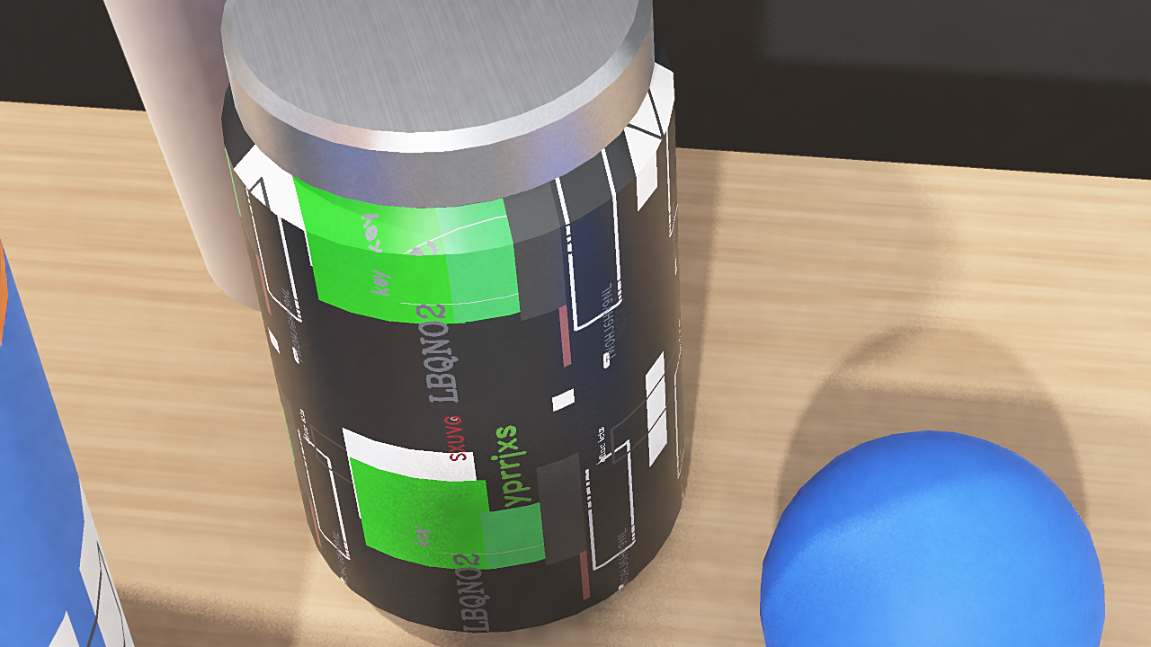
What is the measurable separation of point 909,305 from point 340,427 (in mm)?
141

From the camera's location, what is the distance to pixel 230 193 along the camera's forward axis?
44.8 centimetres

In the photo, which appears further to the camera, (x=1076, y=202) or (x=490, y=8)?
(x=1076, y=202)

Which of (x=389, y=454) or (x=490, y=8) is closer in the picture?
(x=490, y=8)

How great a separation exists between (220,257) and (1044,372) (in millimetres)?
167

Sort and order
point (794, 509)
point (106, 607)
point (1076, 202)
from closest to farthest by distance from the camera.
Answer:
point (106, 607)
point (794, 509)
point (1076, 202)

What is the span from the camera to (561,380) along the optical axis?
0.368 metres

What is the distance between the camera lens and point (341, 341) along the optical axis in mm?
362

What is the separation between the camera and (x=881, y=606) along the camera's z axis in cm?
35.7

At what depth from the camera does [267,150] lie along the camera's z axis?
1.137ft

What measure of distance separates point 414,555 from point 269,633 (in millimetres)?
40

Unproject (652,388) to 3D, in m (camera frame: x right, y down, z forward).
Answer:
(0.013, 0.011, 0.389)

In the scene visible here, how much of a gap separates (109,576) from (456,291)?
70mm

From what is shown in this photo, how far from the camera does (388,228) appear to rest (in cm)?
34.2

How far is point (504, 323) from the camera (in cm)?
35.4

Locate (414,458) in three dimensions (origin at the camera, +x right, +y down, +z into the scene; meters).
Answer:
(-0.026, 0.022, 0.377)

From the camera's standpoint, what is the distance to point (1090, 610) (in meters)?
0.366
